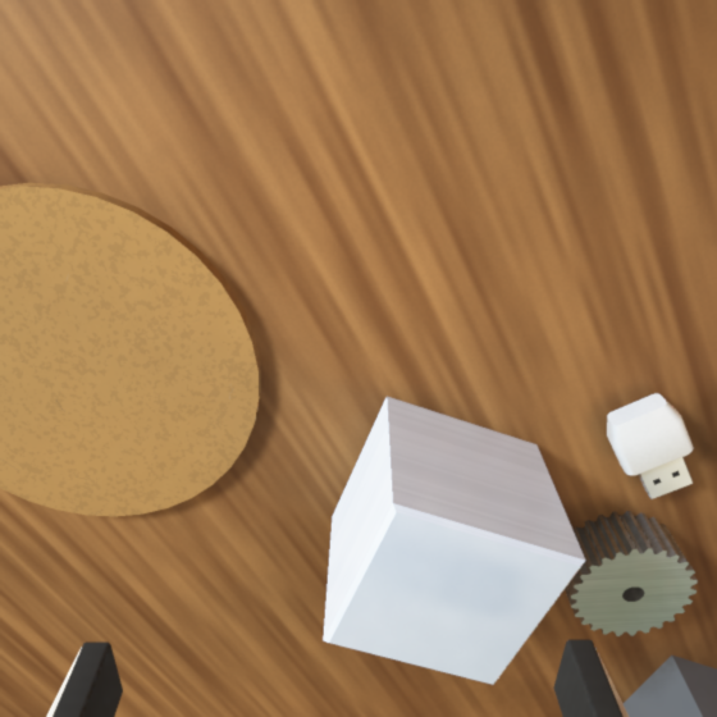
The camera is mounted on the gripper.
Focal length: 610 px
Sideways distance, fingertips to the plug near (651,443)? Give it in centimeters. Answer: 8.2cm to the right
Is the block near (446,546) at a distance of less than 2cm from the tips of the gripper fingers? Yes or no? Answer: no
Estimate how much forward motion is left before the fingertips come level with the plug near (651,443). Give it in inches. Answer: 2.0in
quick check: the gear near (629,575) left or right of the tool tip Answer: right
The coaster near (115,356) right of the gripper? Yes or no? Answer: no
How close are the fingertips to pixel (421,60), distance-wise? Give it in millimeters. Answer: 126mm
